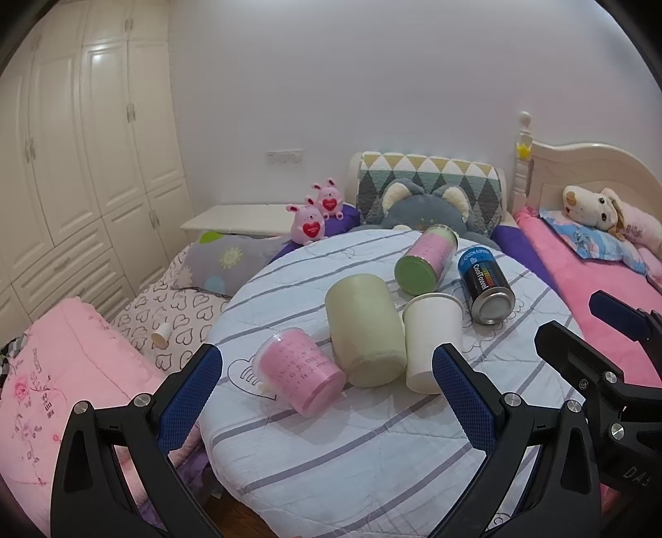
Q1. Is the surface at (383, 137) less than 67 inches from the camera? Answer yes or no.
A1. Yes.

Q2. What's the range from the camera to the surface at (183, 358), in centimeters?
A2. 79.3 centimeters.

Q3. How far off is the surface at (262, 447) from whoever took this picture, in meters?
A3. 0.186 meters.

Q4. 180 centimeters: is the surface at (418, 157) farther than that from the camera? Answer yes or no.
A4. No.

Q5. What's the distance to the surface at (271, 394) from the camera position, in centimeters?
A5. 23.6 centimeters.

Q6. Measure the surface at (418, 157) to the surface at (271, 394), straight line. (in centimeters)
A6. 114.7 centimeters.

